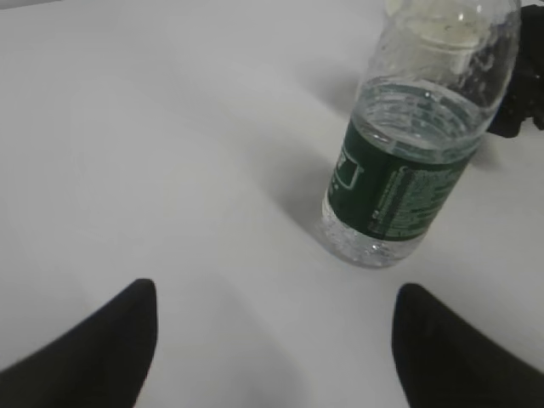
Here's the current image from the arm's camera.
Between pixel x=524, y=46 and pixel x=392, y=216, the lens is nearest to pixel x=392, y=216.
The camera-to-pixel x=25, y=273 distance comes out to 202 mm.
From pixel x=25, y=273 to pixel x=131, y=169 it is 87 mm.
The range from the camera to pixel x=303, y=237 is 240 mm.
